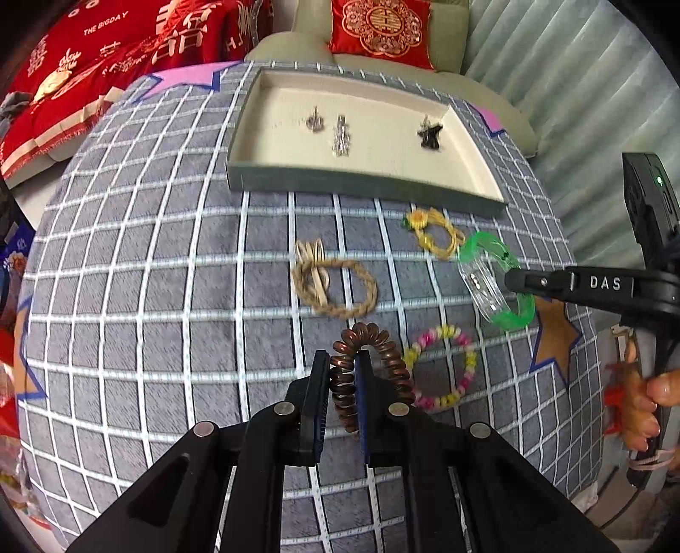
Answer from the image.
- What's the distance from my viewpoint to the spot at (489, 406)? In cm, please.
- 17.7 cm
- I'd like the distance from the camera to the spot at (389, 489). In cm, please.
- 14.0 cm
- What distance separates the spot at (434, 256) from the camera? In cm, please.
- 21.2 cm
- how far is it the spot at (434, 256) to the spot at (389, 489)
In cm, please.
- 18.6 cm
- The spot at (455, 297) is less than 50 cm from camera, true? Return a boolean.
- true
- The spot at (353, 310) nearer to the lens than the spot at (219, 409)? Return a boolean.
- false
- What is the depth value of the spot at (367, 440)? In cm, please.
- 6.5 cm
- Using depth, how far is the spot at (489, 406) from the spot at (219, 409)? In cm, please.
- 20.2 cm
